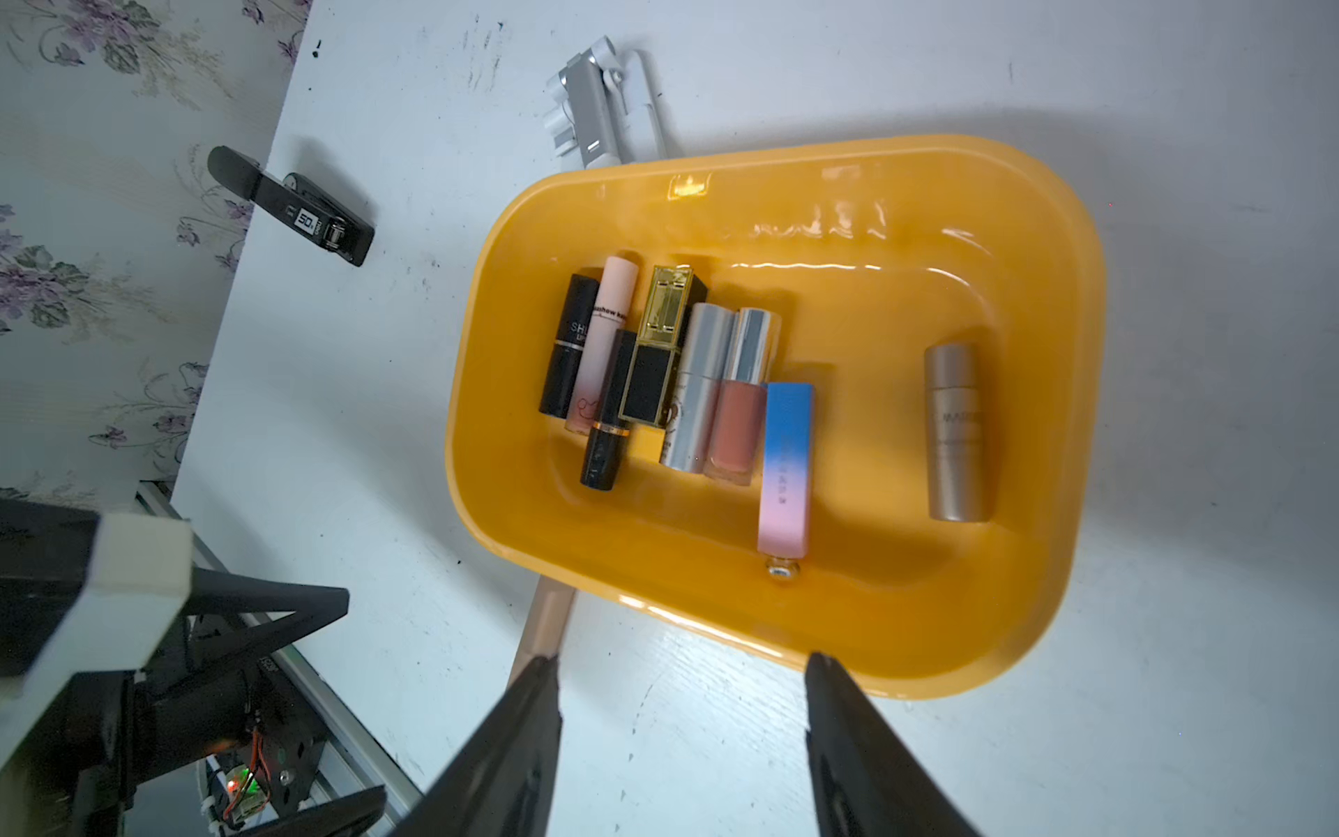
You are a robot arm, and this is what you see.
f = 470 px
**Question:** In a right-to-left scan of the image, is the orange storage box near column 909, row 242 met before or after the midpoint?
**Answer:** before

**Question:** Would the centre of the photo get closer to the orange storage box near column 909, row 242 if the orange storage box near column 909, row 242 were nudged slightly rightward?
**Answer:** no

